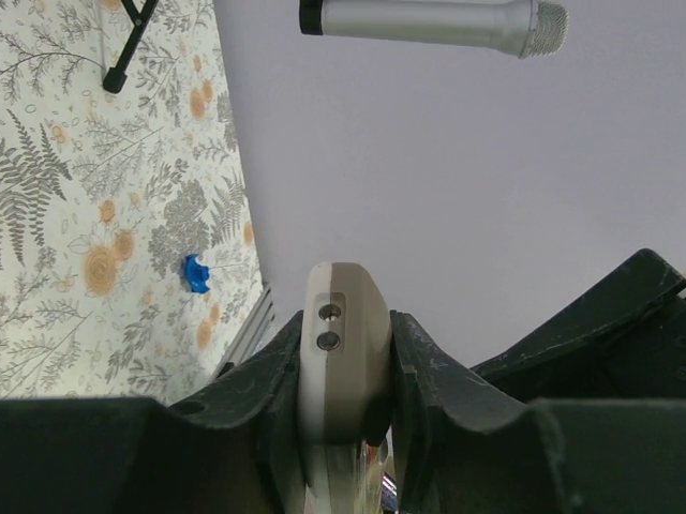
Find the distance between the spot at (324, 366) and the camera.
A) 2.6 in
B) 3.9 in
B) 3.9 in
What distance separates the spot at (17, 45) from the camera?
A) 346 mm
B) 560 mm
A) 346 mm
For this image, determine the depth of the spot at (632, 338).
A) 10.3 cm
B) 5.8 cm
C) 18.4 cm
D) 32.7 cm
C) 18.4 cm
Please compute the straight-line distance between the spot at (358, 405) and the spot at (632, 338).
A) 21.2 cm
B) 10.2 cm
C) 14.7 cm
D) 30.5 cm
C) 14.7 cm
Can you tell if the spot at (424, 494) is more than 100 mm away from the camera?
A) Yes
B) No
B) No
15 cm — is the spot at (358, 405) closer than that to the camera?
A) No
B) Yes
B) Yes
